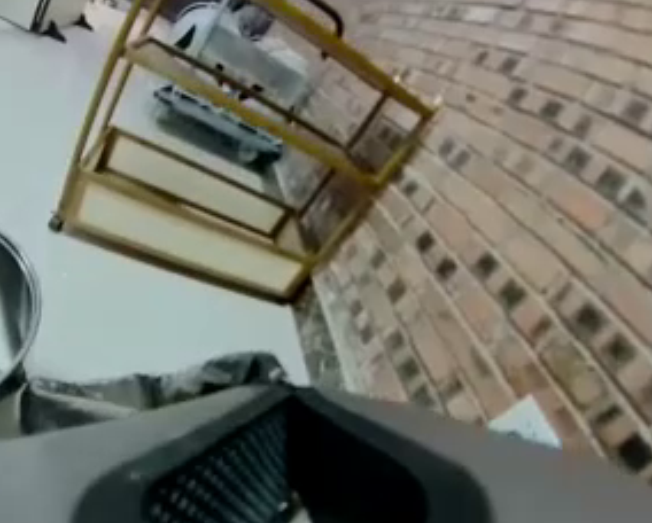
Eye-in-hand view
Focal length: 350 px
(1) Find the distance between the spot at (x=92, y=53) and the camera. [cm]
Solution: 159.0
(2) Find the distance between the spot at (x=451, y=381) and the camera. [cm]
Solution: 59.3
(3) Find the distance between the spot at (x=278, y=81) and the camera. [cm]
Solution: 139.9
